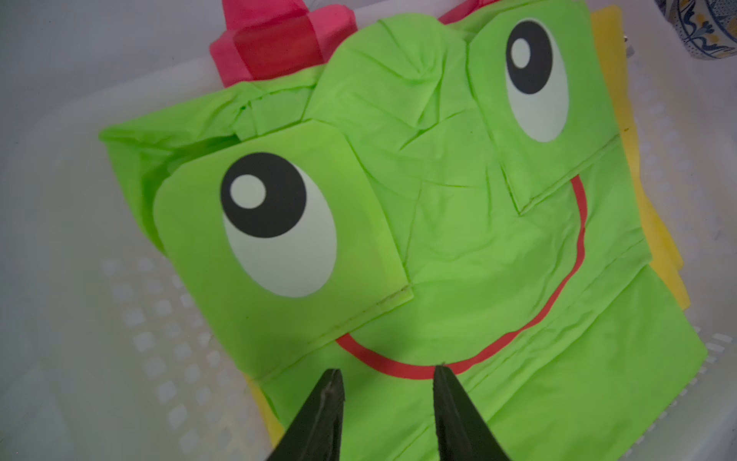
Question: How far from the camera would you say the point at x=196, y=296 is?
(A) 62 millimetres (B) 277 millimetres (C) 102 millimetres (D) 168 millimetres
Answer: C

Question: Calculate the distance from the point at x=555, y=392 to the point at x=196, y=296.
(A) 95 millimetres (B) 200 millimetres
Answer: B

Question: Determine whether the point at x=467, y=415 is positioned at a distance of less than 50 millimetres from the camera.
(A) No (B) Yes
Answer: A

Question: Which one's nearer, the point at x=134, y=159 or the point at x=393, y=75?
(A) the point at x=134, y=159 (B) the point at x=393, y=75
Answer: A

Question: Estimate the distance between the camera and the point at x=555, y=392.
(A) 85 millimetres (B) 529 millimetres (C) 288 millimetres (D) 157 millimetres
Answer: D

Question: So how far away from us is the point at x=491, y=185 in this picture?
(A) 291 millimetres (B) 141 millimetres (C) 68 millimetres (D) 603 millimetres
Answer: B

